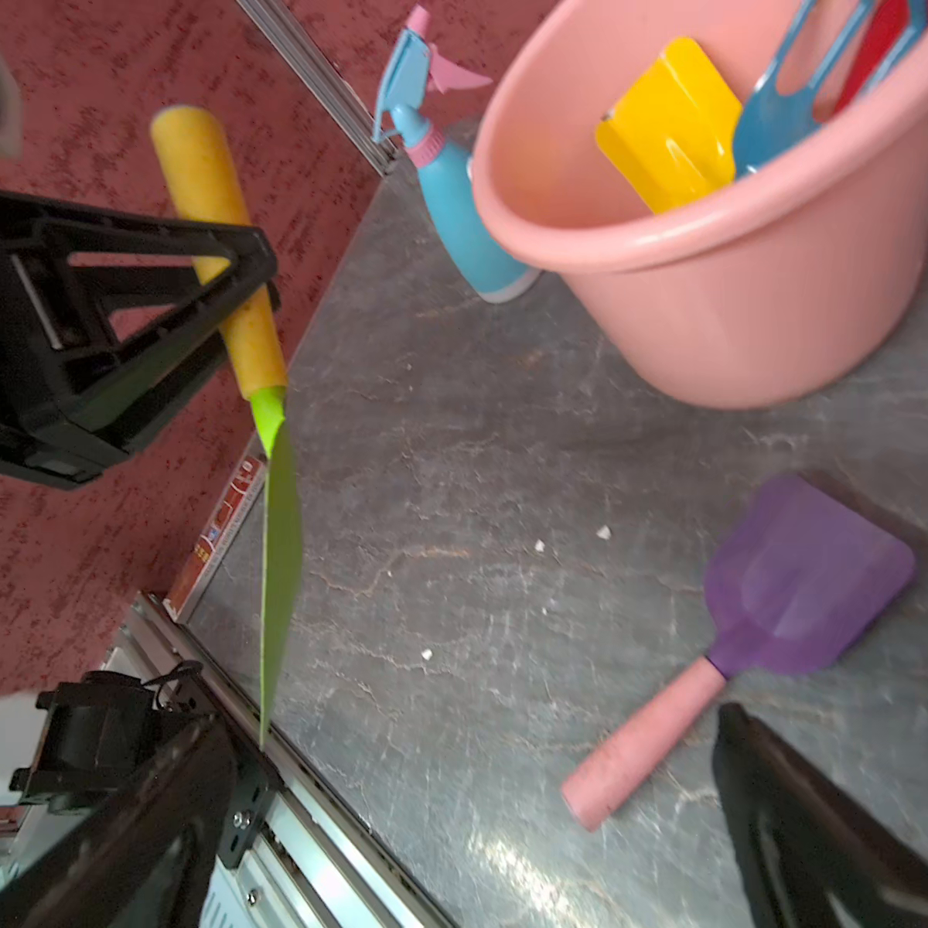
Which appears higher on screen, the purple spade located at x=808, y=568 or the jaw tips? In the photo, the purple spade located at x=808, y=568 appears higher than the jaw tips.
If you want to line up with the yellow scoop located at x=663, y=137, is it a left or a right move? Hmm, right.
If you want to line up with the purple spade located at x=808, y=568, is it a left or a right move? Hmm, right.
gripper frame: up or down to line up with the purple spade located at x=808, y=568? It's down in the gripper's frame.
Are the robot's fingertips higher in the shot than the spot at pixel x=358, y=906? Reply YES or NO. YES.
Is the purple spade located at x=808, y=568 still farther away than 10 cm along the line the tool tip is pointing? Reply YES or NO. YES
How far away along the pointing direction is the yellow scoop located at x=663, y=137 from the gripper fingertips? 308 mm along the approach axis.
